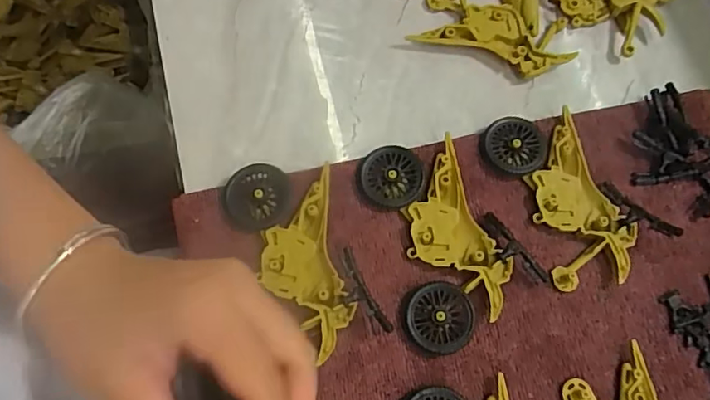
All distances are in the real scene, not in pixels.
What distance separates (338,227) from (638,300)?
17.3 cm

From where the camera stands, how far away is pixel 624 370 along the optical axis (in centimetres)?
29.8

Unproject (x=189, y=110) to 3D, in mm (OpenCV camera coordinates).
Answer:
(-101, -54, 338)

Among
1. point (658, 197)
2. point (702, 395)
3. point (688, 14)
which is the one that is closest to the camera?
point (702, 395)

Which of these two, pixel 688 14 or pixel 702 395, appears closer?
pixel 702 395

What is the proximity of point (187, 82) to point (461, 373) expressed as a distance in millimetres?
234

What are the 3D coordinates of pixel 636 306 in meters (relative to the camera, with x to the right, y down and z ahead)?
(0.157, 0.059, 0.310)

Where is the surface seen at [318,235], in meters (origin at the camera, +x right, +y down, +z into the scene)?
(-0.020, 0.019, 0.305)

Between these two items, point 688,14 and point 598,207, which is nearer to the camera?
point 598,207

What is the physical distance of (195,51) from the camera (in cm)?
35.1

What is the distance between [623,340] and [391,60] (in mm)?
214

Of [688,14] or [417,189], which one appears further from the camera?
[688,14]

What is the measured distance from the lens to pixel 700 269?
321 mm

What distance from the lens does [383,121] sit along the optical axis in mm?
346

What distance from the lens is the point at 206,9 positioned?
0.36 m

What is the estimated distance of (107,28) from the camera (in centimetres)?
65.3

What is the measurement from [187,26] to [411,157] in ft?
0.55

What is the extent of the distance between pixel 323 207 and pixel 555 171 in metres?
0.14

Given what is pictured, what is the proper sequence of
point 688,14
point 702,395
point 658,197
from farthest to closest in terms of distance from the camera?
point 688,14
point 658,197
point 702,395

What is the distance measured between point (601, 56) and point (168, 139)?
32.6cm

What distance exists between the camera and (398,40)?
36.3 cm

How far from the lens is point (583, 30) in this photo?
376mm

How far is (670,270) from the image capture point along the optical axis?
319mm
